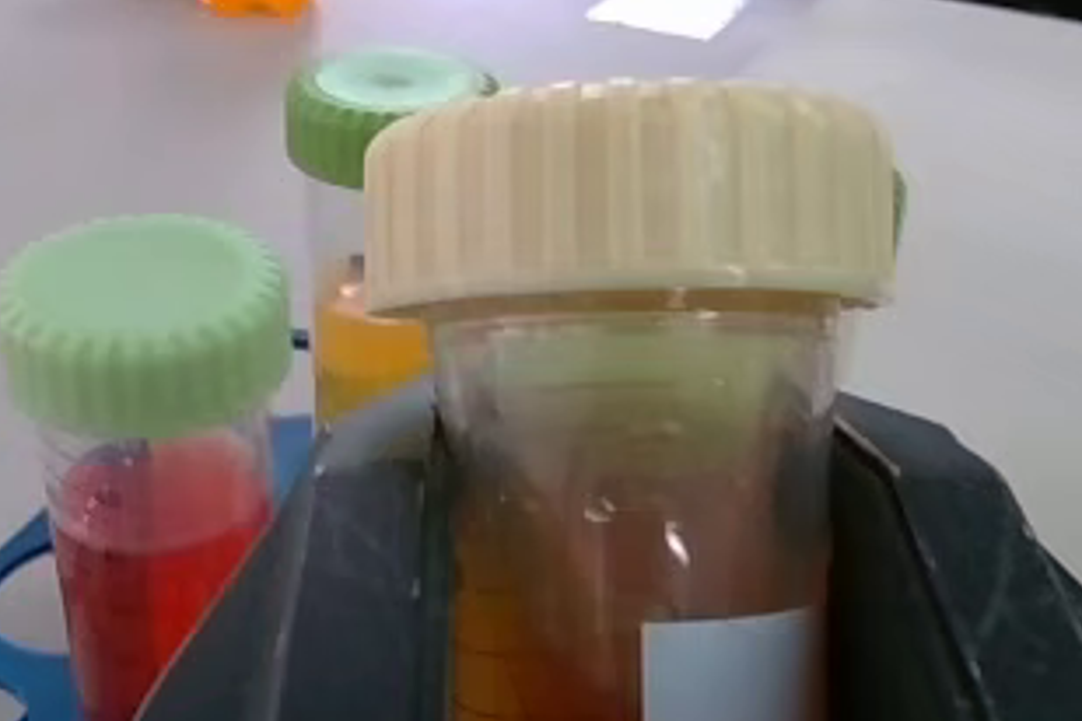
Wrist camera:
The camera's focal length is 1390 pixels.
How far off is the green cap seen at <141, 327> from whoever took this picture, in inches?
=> 6in
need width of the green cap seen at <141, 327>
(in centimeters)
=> 3cm
